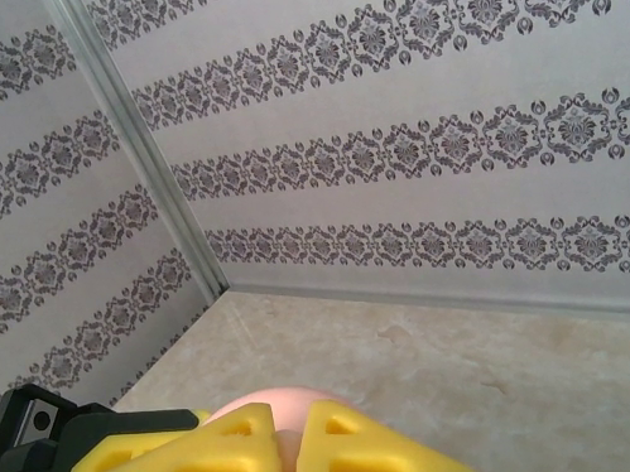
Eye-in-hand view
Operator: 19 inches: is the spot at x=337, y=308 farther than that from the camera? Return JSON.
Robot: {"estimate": true}
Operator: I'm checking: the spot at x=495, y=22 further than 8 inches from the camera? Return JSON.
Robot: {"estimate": true}
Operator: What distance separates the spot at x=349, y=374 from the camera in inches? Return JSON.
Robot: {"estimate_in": 23.8}
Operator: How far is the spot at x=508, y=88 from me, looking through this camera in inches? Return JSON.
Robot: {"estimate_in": 19.7}
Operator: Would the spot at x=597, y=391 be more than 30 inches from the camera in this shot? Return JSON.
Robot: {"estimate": false}
